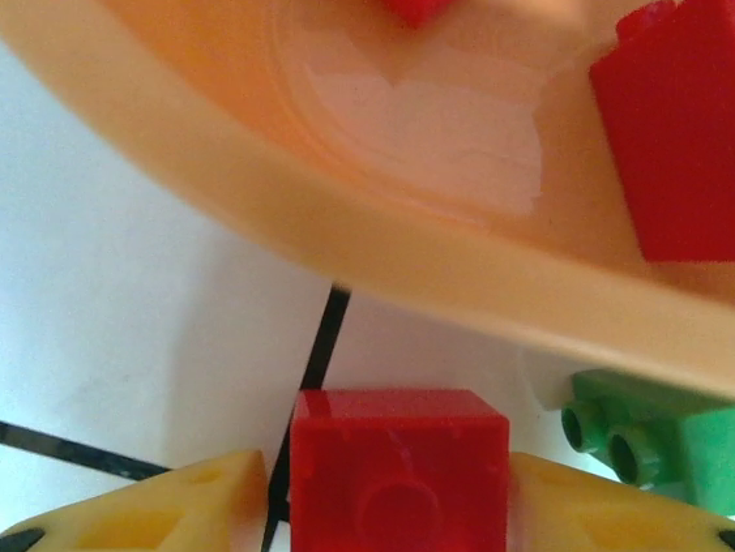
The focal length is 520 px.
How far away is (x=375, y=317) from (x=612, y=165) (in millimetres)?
53

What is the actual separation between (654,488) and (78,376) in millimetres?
101

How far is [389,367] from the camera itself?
0.318 ft

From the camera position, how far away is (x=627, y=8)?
97 millimetres

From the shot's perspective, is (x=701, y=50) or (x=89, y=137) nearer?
(x=701, y=50)

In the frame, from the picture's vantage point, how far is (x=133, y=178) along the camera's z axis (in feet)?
0.307

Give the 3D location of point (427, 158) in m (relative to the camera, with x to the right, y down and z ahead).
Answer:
(0.011, -0.021, 0.094)

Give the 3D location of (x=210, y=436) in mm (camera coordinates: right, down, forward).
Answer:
(-29, 30, 94)

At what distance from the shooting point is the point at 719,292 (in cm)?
9.8

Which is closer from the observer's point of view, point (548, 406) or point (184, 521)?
point (184, 521)

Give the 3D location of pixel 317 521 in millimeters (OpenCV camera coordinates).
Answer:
(-7, 35, 71)

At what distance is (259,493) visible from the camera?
90 millimetres

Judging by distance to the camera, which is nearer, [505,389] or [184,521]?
[184,521]

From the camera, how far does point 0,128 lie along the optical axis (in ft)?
0.300

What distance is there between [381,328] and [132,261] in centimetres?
4.7

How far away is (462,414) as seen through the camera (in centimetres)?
7.7

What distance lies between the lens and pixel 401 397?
89mm

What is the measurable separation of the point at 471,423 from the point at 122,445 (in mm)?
64

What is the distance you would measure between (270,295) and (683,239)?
71 millimetres

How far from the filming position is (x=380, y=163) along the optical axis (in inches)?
3.65

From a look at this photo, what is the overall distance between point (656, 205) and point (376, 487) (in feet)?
0.217
